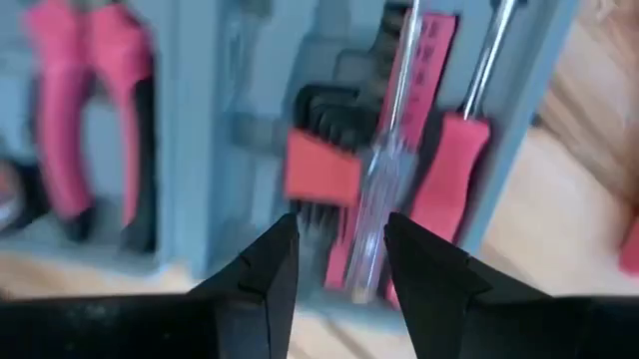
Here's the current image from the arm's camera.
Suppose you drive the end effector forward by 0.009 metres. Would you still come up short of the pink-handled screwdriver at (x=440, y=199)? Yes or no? Yes
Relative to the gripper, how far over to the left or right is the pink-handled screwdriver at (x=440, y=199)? Right by 37 millimetres
